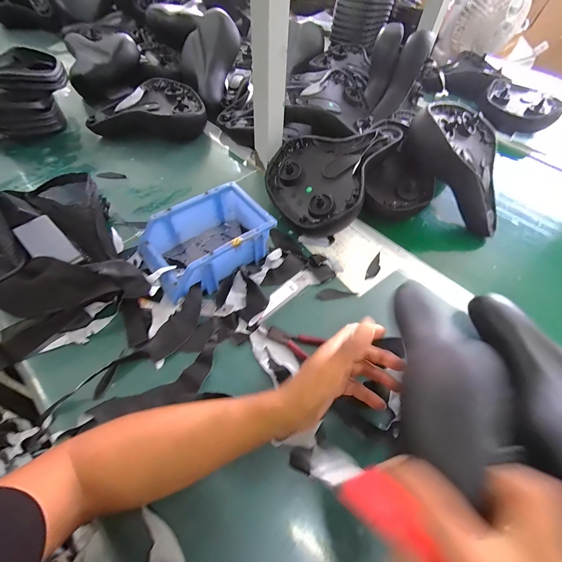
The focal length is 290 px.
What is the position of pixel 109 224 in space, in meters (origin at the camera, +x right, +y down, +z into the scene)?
(-0.305, -0.100, 0.507)

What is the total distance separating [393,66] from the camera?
668 millimetres

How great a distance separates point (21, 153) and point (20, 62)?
224 millimetres

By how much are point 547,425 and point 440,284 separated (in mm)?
219

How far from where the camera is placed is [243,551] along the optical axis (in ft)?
1.137

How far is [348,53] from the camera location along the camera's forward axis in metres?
0.915

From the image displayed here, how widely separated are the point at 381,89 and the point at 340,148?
342 mm

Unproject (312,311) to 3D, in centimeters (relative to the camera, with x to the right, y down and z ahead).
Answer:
(4.8, 4.5, 43.3)

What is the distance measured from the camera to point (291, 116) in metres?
0.598

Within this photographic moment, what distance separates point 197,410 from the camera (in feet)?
0.902

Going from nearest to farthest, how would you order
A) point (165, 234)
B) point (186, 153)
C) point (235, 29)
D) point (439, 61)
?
1. point (165, 234)
2. point (186, 153)
3. point (235, 29)
4. point (439, 61)

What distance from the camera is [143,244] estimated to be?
0.430 meters

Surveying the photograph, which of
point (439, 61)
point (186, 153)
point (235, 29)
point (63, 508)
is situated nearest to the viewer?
point (63, 508)

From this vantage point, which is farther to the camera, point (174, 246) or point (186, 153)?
point (186, 153)

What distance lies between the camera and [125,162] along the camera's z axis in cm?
61.4

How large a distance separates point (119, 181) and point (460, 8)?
1160 mm

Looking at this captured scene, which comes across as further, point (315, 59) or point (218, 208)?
point (315, 59)

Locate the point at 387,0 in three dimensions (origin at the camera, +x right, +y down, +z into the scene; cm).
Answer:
(34.8, -91.3, 93.0)

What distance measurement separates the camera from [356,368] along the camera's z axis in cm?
31.7

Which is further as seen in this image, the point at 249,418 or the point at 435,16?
the point at 435,16

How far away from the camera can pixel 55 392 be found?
0.367 metres

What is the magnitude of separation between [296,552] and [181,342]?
29.0 cm

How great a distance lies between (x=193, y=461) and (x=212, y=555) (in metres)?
0.185
